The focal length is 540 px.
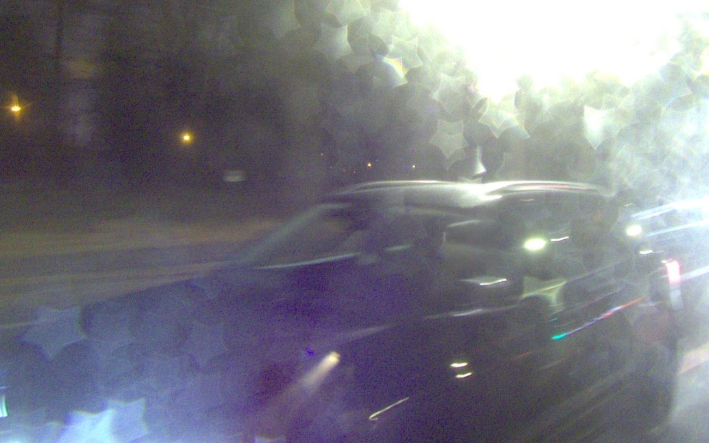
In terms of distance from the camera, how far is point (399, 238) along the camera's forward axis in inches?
152

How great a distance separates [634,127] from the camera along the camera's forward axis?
1952 centimetres

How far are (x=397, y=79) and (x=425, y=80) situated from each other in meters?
3.40

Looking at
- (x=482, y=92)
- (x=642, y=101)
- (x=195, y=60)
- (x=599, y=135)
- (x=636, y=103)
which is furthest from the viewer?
(x=482, y=92)

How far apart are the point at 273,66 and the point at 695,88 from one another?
22694 millimetres

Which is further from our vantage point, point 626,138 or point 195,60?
point 626,138

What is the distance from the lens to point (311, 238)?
334 cm

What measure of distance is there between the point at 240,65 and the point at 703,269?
31.6ft

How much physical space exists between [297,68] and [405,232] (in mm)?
6332

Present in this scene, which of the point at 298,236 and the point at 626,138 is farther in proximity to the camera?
the point at 626,138

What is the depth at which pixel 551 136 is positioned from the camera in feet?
99.8

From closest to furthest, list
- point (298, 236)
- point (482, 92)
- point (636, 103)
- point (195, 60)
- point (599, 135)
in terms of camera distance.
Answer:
point (298, 236) → point (195, 60) → point (636, 103) → point (599, 135) → point (482, 92)

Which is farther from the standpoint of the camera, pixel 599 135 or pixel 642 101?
pixel 599 135

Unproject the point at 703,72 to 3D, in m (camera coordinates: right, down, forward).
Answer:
(16.31, -6.68, 24.03)

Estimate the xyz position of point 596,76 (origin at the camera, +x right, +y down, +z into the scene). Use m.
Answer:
(6.83, -3.95, 14.70)

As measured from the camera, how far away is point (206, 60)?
10.2 meters

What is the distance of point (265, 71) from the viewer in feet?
34.0

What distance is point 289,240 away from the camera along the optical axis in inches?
131

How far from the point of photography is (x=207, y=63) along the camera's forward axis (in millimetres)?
11061

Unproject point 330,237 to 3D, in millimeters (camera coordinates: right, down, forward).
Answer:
(-143, 93, 3326)

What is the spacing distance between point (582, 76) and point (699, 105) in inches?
553

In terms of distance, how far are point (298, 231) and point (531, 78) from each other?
597 inches

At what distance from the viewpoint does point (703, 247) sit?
13.4 meters
